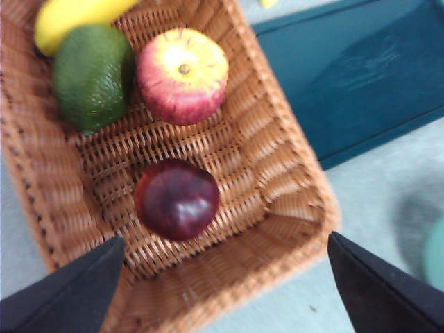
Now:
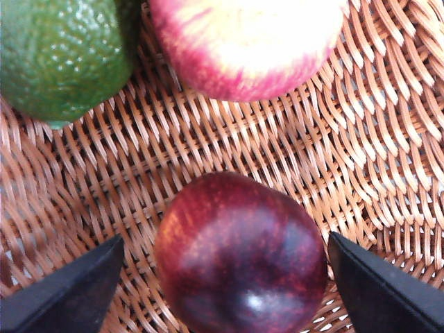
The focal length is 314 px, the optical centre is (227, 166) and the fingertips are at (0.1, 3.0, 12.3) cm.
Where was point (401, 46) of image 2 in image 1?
[260, 99]
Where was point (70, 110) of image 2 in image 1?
[96, 125]
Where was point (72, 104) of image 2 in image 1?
[97, 122]
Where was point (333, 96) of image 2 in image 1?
[237, 126]
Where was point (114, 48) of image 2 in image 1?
[119, 97]
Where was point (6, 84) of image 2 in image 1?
[68, 111]
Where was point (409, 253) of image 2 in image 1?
[284, 213]
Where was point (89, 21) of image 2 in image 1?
[110, 85]
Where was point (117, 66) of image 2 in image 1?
[120, 105]
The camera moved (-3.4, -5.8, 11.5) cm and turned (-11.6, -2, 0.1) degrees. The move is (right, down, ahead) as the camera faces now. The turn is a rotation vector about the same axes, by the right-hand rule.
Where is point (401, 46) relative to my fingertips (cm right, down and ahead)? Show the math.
Match in image 1: (260, 99)
Lens distortion: small
With the camera's turn undone = (260, 99) rotated by (11.6, 2, -0.1) degrees = (274, 28)
Parallax in x = 274 − 401 = -127 px
Pixels from centre = 274 − 227 = 47 px
Depth = (focal length × move right − pixels from centre × move ahead) ÷ parallax = (314 × (-3.4) − 47 × 11.5) ÷ (-127) = (-1067.6 − 540.5) ÷ (-127) = -1608.1 ÷ (-127) = 12.7 cm
Right of the camera = (x − centre x) × depth ÷ focal length = (401 − 227) × 12.7 ÷ 314 = 7.0 cm
Down from the camera = (y − centre y) × depth ÷ focal length = (46 − 166) × 12.7 ÷ 314 = -4.9 cm
From the fingertips = (right, down, depth) − fingertips = (7.0, -4.9, 12.7) − (0.1, 3.0, 12.3) = (6.9, -7.9, 0.4) cm
Between the fingers? no
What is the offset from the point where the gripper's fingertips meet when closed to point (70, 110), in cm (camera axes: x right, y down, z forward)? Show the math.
Match in image 1: (96, 125)
Lens distortion: small
With the camera's turn undone = (96, 125) rotated by (11.6, 2, -0.1) degrees = (103, 59)
Parallax in y = 59 − 110 = -51 px
Pixels from centre = 59 − 166 = -107 px
Depth = (focal length × move down − pixels from centre × move ahead) ÷ parallax = (314 × (-5.8) − (-107) × 11.5) ÷ (-51) = (-1821.2 − (-1230.5)) ÷ (-51) = -590.7 ÷ (-51) = 11.6 cm
Right of the camera = (x − centre x) × depth ÷ focal length = (70 − 227) × 11.6 ÷ 314 = -5.8 cm
Down from the camera = (y − centre y) × depth ÷ focal length = (110 − 166) × 11.6 ÷ 314 = -2.1 cm
From the fingertips = (right, down, depth) − fingertips = (-5.8, -2.1, 11.6) − (0.1, 3.0, 12.3) = (-5.9, -5.1, -0.7) cm
Between the fingers? no
